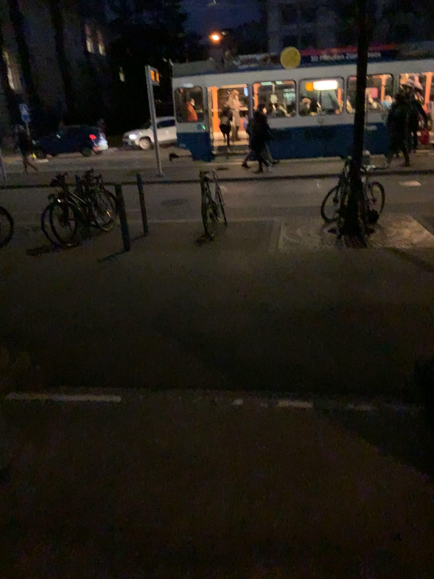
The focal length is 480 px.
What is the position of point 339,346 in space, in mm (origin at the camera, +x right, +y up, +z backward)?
(911, -466, -3545)

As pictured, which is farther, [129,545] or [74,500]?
[74,500]

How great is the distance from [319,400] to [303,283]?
2.32m

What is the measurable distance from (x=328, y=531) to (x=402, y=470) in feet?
1.61

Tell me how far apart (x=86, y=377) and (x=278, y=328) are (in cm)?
157

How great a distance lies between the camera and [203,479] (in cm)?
206

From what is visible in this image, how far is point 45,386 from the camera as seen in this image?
309 cm

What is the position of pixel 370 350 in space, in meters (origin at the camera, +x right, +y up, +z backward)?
(1.12, -0.49, -3.45)

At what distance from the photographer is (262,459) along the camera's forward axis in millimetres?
2158

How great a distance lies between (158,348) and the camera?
3.68 m

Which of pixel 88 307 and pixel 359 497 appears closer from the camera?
pixel 359 497

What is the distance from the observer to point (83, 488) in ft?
6.75

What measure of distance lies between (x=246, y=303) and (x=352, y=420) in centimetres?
217

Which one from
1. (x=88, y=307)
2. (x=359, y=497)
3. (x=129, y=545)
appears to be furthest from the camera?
(x=88, y=307)

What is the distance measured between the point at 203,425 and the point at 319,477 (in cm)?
66

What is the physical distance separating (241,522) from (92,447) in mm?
864

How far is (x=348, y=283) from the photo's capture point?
16.0ft

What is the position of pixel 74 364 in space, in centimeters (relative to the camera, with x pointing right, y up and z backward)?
(-102, -59, -346)

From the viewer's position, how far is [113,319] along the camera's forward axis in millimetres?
4277

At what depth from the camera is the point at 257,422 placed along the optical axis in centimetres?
243

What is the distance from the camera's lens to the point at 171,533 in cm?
178

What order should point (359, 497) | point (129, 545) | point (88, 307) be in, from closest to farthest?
point (129, 545), point (359, 497), point (88, 307)
